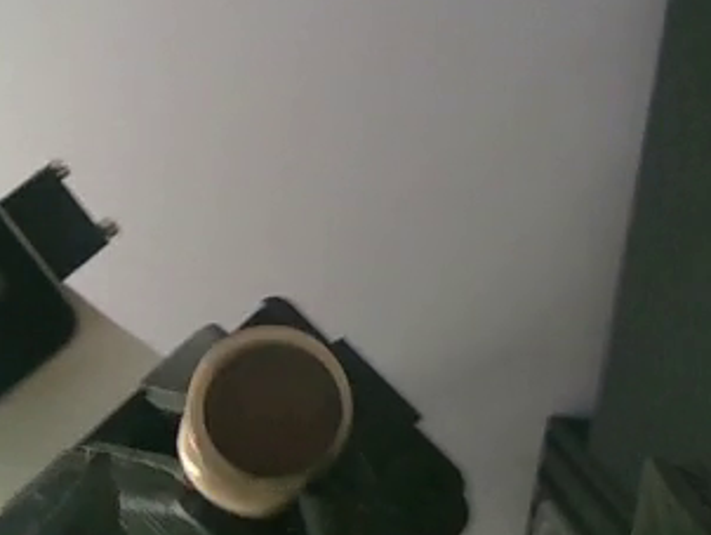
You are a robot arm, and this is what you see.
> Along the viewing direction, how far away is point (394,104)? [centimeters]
69.2 centimeters
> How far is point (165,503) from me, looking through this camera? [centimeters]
12.5 centimeters
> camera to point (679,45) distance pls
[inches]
23.6 inches
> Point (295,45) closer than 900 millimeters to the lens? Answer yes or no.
yes
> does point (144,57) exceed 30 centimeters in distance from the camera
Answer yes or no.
yes
